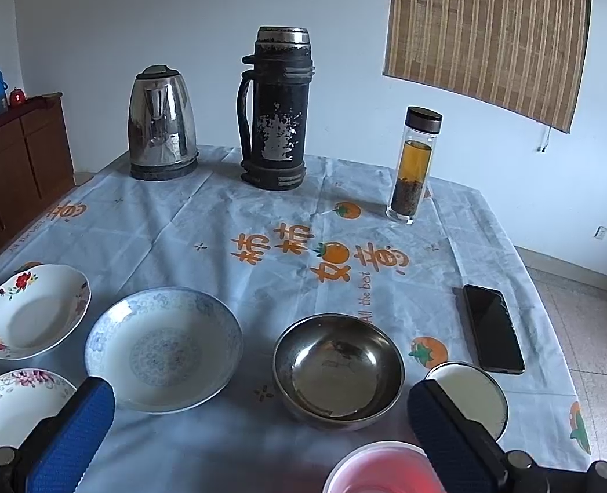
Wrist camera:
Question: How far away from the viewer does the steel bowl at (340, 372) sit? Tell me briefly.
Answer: It's 35.2 cm away.

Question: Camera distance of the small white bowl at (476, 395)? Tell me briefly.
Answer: The small white bowl at (476, 395) sits about 34.4 cm away.

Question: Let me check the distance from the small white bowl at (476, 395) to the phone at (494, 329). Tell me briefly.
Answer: I'd say 15.2 cm.

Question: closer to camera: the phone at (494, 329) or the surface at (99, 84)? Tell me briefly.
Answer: That would be the phone at (494, 329).

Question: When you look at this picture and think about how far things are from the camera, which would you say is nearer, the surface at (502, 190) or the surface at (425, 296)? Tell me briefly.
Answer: The surface at (425, 296), by the look of it.

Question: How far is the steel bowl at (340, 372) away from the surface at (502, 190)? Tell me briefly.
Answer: Straight line: 206.9 cm.

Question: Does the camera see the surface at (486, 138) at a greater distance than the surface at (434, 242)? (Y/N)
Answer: Y

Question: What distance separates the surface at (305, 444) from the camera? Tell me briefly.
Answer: The camera is 31.0 cm from the surface at (305, 444).

